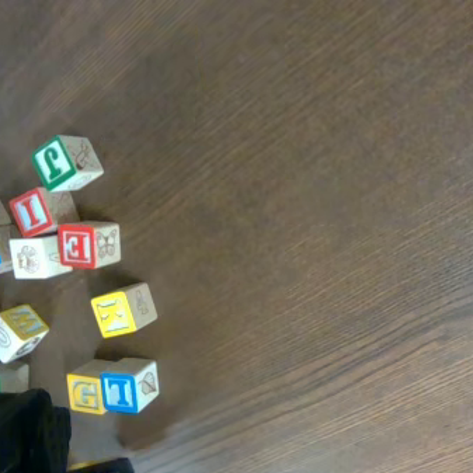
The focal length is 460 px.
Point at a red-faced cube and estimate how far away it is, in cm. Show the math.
Location: (42, 209)
Edge pixels: (15, 219), (71, 201)
Size in the image = √((71 − 15)² + (219 − 201)²) = 59 px
Actual size ≈ 4.2 cm
Distance = focal length × actual size / size in the image = 460 × 4.2 / 59 = 32.7 cm
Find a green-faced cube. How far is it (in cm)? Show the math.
Location: (65, 159)
Edge pixels: (40, 176), (93, 150)
Size in the image = √((93 − 40)² + (176 − 150)²) = 59 px
Actual size ≈ 4.1 cm
Distance = focal length × actual size / size in the image = 460 × 4.1 / 59 = 32.0 cm
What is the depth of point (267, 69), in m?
0.299
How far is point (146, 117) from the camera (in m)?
0.328
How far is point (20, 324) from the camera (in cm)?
36.4
